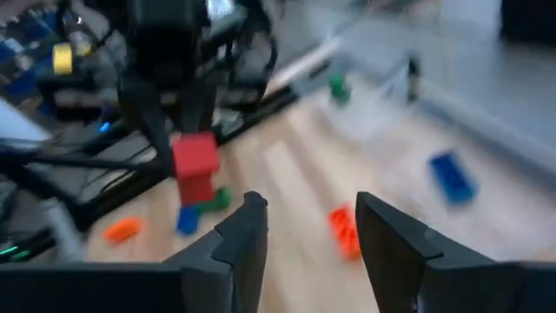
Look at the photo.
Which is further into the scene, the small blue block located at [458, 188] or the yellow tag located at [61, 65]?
the small blue block

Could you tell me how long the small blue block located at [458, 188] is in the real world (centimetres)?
Somewhere around 6.4cm.

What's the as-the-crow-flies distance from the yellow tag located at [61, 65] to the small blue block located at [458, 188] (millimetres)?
Roughly 396mm.

